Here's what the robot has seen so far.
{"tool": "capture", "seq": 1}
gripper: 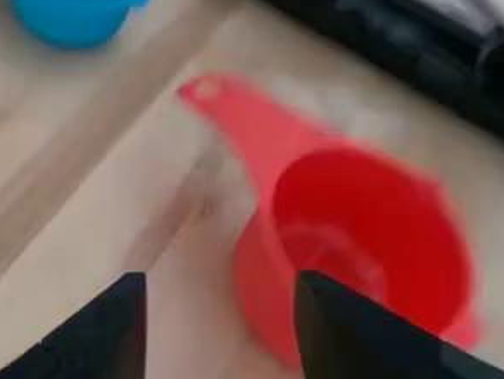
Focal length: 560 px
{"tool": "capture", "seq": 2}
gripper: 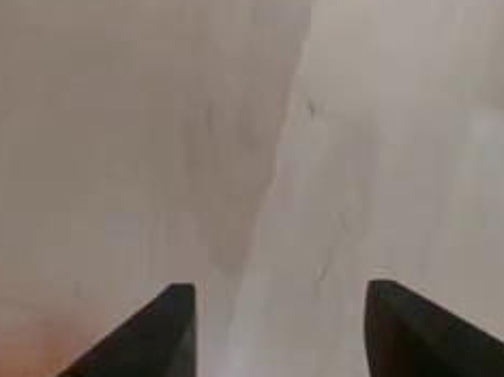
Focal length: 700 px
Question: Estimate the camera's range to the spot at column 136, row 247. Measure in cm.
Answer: 17.3 cm.

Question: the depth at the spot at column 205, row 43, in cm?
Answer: 16.5 cm.

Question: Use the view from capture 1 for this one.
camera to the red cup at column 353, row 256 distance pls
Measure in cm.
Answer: 26.2 cm.

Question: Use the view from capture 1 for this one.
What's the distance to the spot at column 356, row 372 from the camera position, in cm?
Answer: 8.1 cm.

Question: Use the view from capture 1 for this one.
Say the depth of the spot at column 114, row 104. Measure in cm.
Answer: 27.3 cm.

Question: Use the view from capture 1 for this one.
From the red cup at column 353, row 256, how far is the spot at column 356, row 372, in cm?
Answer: 18.4 cm.

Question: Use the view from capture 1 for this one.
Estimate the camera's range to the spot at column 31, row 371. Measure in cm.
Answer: 6.2 cm.

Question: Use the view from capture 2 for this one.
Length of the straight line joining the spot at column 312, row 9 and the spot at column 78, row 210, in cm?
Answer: 7.5 cm.

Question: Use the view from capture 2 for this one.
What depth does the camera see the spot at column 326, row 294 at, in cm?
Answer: 18.5 cm.

